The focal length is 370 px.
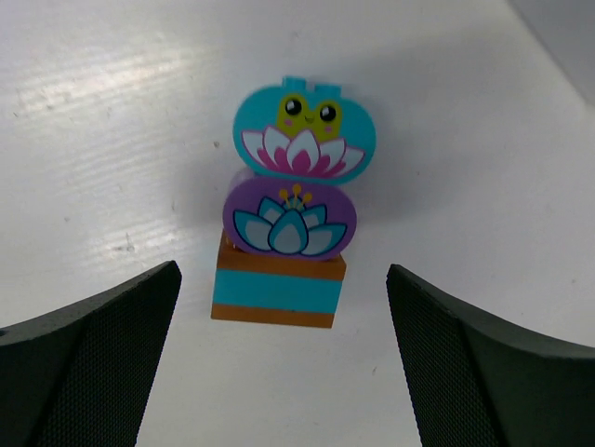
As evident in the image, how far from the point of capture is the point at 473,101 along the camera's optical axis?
19.1cm

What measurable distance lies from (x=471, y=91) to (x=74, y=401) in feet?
0.686

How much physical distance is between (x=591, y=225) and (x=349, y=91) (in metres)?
0.177

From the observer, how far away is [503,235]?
0.220 meters

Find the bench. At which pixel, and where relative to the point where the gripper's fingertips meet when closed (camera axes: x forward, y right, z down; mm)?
(276,291), offset (31, -4, 15)

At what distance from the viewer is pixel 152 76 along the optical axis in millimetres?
171

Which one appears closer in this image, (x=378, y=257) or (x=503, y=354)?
(x=503, y=354)

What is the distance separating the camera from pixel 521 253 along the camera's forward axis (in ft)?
0.743

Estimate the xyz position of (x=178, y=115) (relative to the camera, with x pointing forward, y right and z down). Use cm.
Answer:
(17.8, -5.7, -5.4)

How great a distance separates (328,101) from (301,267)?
0.077 metres

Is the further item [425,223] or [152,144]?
[425,223]

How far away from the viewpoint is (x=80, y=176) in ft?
0.599

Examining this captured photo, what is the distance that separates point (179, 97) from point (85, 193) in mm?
70

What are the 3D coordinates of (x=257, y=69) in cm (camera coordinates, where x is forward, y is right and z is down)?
(17.4, -1.9, -7.5)

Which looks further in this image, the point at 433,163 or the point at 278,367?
the point at 278,367

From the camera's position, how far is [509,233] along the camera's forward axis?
0.220m

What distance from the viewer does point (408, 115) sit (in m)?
0.189

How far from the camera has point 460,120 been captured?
19.3 centimetres
